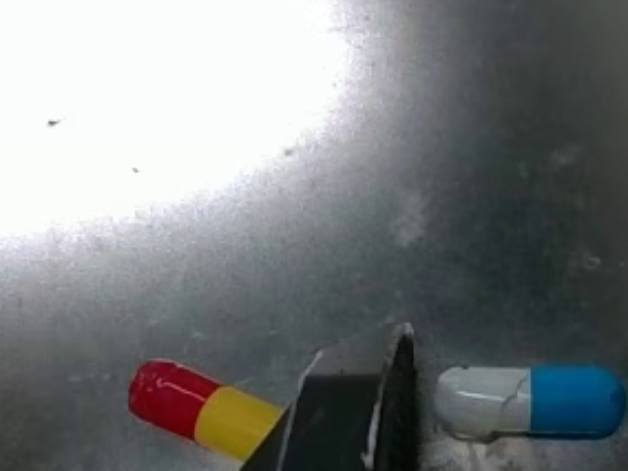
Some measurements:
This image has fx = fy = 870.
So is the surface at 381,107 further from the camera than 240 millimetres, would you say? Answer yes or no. no
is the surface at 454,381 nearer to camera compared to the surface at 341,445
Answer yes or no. no
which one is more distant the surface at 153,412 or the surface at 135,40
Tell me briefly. The surface at 135,40 is deeper.
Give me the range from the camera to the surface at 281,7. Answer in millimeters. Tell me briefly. Looks like 129 millimetres.
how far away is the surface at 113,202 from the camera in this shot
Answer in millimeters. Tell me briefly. I'd estimate 118 millimetres.
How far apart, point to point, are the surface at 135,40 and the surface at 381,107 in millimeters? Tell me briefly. About 38 millimetres, straight-line.
